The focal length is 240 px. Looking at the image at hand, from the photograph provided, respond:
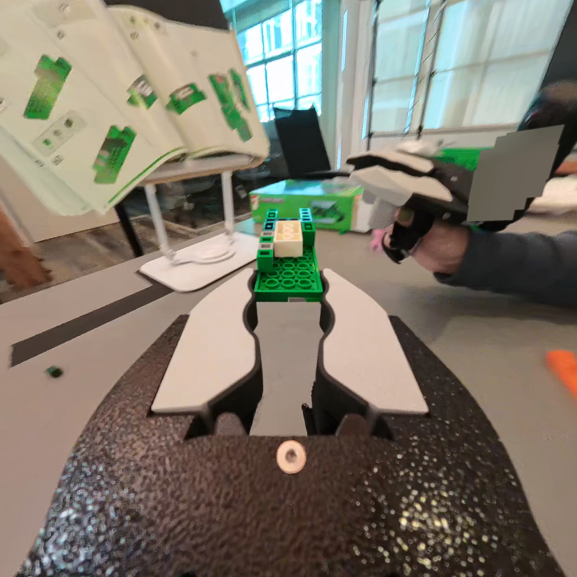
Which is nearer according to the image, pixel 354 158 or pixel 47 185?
pixel 354 158

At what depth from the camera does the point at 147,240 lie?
261.5 centimetres

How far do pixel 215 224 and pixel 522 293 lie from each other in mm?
3043

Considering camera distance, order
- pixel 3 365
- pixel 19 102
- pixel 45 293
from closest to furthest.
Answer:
pixel 19 102 < pixel 3 365 < pixel 45 293

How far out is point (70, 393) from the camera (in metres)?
0.227

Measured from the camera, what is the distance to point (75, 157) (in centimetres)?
25.5

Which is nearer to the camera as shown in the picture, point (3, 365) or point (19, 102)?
point (19, 102)

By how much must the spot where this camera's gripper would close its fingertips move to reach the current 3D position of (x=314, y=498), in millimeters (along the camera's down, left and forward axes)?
(47, -4, -100)

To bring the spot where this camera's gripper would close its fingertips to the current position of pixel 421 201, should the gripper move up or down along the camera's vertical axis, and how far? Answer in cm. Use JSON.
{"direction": "up", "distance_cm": 6.8}

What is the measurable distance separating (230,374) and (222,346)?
0.47 inches

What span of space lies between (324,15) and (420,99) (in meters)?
1.779

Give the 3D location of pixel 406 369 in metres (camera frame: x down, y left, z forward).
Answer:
(0.024, -0.035, 0.073)

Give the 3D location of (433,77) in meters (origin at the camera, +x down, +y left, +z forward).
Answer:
(-2.778, -1.905, 3.181)

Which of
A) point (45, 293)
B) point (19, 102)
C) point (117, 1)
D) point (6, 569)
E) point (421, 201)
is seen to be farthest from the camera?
point (45, 293)

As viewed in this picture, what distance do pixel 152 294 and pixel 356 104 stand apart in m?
4.884

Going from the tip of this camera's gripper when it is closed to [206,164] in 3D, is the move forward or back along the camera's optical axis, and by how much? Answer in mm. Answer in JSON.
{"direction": "forward", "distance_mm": 227}

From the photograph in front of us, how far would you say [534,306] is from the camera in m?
0.293

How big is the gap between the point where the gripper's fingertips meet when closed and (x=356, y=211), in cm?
42.6

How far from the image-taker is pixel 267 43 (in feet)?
14.507

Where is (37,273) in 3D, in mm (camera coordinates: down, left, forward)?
(-109, 1883, 1814)

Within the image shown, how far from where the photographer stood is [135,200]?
3.678m

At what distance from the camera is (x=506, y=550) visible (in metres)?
0.039

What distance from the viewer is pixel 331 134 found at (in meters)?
4.144

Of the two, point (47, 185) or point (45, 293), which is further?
point (45, 293)

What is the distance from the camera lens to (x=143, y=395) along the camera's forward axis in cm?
6.5

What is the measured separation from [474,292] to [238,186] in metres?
3.685

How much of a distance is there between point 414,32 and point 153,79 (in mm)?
4618
